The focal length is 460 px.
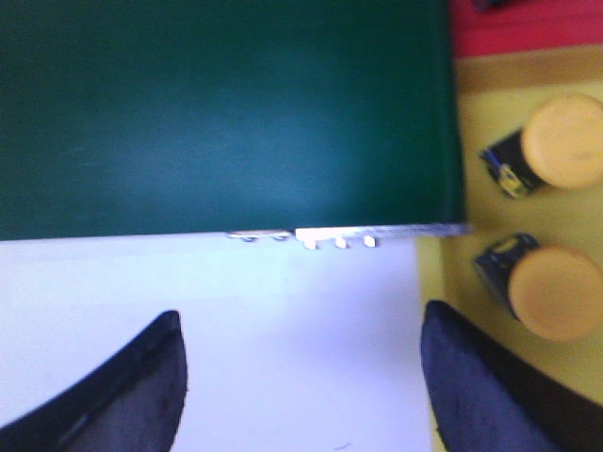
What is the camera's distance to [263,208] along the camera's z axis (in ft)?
0.720

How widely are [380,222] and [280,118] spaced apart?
6.8 centimetres

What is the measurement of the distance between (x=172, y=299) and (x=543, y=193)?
232mm

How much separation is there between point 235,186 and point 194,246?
0.089 m

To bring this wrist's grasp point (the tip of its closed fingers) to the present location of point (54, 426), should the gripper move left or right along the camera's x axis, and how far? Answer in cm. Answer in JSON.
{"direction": "left", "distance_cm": 3.9}

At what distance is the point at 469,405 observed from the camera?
0.290ft

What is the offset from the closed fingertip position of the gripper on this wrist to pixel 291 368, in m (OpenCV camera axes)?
(-0.007, 0.063, 0.171)

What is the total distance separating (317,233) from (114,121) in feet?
0.373

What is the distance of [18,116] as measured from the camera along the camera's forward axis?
0.771ft

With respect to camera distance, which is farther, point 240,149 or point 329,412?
point 329,412

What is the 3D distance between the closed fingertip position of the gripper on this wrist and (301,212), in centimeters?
10.6

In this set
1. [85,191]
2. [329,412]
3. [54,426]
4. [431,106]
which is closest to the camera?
[54,426]

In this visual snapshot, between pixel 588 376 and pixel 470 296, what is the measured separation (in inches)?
3.05

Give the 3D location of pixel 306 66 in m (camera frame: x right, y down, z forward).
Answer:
(0.004, -0.069, 0.217)

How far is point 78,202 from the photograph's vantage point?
0.231 m

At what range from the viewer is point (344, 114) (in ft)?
0.705

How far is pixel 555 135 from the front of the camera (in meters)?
0.194

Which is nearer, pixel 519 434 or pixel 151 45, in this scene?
pixel 519 434

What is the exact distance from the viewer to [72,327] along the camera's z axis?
307 mm

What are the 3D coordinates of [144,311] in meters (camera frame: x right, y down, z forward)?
(-0.099, 0.062, 0.300)

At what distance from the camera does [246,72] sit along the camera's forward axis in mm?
221

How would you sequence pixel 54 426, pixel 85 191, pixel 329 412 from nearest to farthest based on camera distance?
pixel 54 426 → pixel 85 191 → pixel 329 412

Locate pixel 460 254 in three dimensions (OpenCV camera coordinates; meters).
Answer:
(0.095, 0.023, 0.274)

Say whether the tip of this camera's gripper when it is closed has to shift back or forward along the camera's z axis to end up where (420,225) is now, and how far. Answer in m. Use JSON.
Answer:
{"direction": "forward", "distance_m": 0.093}

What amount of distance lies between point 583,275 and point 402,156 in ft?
0.291

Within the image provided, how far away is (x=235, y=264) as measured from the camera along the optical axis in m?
0.292
